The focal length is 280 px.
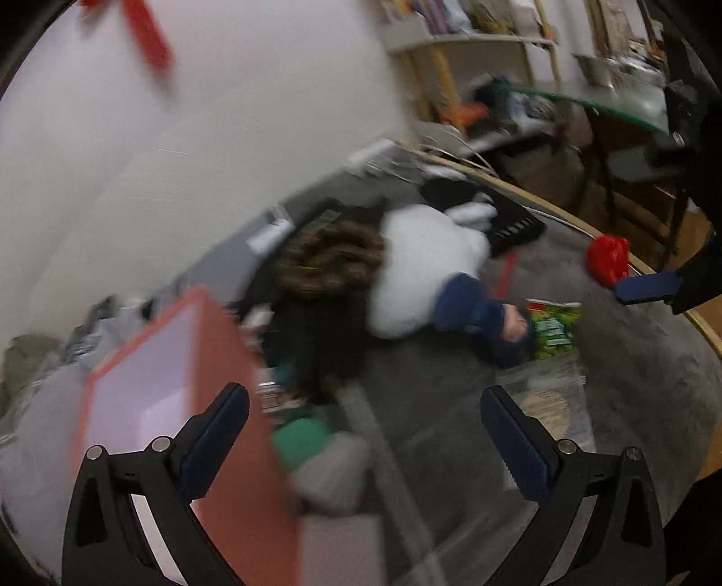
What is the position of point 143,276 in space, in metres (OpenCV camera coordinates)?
(-0.598, -0.082, 0.595)

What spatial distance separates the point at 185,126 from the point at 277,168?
26.5 centimetres

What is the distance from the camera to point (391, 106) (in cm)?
61.4

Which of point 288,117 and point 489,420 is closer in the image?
point 489,420

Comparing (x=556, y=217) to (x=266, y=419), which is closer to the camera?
(x=266, y=419)

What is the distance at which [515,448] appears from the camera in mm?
74

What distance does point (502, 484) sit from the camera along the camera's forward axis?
163 millimetres

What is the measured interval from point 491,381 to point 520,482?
169 mm

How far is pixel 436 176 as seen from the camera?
0.456 m

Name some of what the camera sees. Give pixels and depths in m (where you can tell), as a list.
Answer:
- red box (217, 383)
- blue doll (479, 316): 0.221 m
- white plush toy (420, 271)
- green snack packet (553, 329)
- grey blanket (632, 383)

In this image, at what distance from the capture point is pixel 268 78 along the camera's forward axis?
1.494ft

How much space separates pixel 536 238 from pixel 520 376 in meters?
0.220

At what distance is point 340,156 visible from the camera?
65.7 cm

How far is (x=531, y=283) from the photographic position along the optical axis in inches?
11.58

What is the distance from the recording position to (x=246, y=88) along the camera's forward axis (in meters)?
0.451

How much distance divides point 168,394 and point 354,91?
75.8 centimetres

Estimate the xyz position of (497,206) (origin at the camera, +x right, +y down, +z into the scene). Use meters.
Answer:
(0.200, -0.146, 0.359)

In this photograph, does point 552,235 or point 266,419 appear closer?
point 266,419
